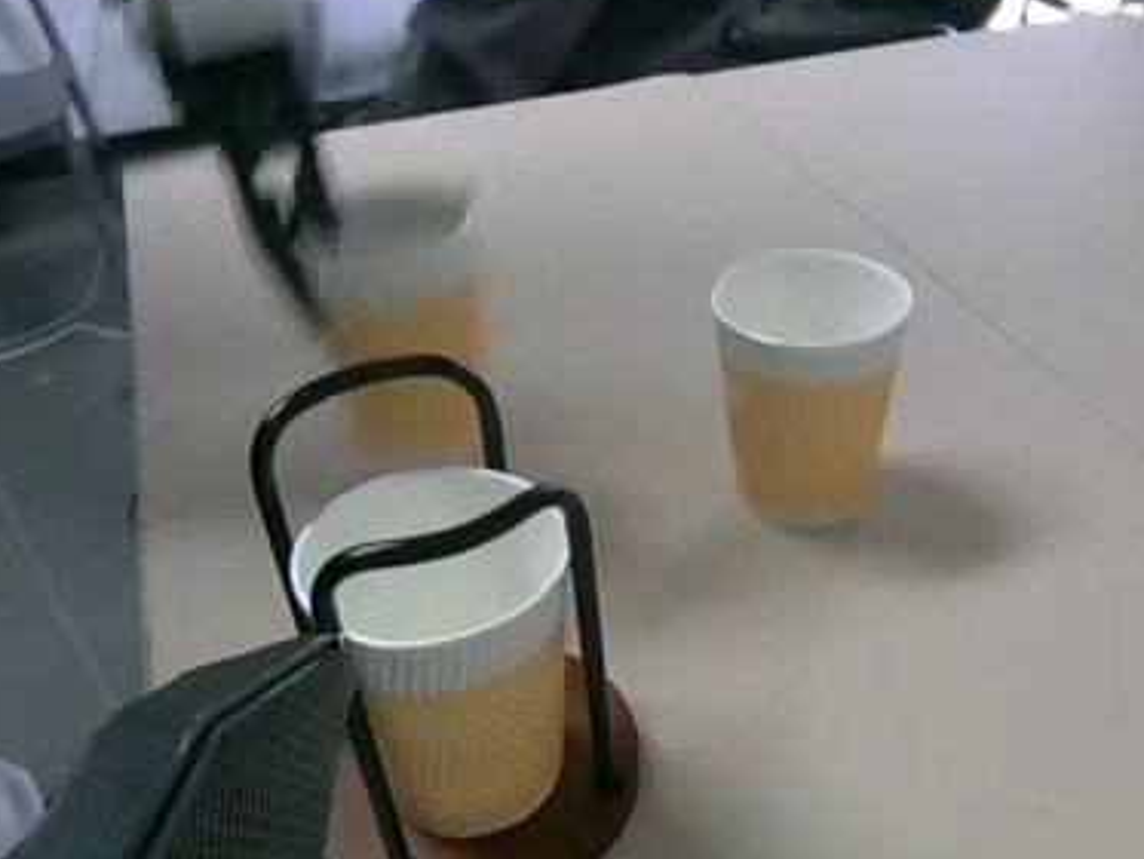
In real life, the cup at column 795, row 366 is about 10 centimetres long.
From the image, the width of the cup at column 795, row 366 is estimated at 6 centimetres.
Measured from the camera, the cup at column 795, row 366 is 41 centimetres away.
